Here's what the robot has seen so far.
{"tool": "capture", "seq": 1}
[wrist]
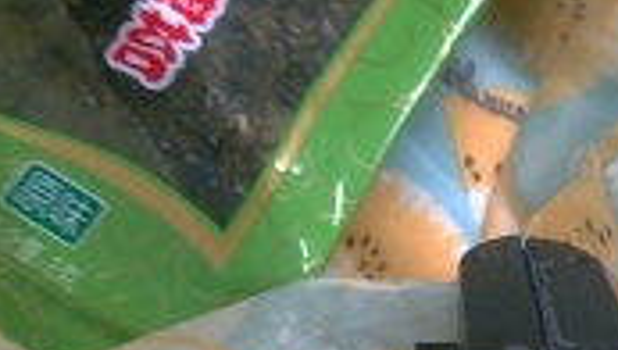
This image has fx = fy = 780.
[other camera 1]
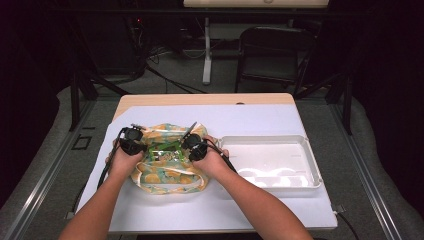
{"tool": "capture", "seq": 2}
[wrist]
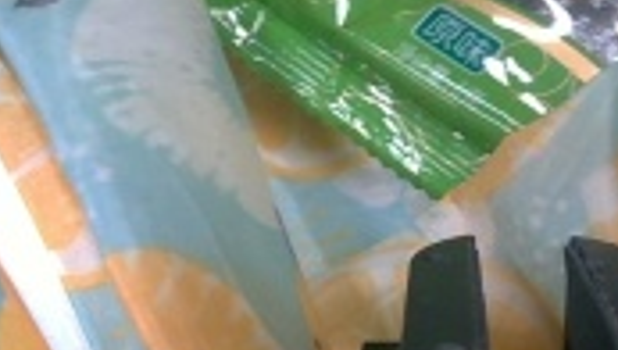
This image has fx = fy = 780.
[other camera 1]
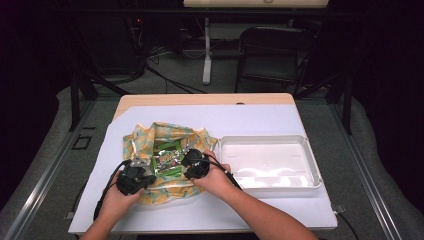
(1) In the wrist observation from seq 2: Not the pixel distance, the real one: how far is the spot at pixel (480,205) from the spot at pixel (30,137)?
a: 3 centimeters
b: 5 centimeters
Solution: b
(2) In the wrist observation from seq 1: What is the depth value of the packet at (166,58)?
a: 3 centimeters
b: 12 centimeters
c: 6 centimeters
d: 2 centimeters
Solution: b
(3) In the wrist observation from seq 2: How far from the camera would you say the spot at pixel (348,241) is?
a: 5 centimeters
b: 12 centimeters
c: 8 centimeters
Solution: b
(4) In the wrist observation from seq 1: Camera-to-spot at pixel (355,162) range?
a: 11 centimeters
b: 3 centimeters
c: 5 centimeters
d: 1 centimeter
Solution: a
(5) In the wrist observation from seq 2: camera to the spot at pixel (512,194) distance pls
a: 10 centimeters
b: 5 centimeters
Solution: a
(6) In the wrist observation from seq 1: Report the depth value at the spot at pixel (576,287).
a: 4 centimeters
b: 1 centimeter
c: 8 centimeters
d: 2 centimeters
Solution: c
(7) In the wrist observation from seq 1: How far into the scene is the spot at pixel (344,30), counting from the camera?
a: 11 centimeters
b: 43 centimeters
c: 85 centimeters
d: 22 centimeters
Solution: a
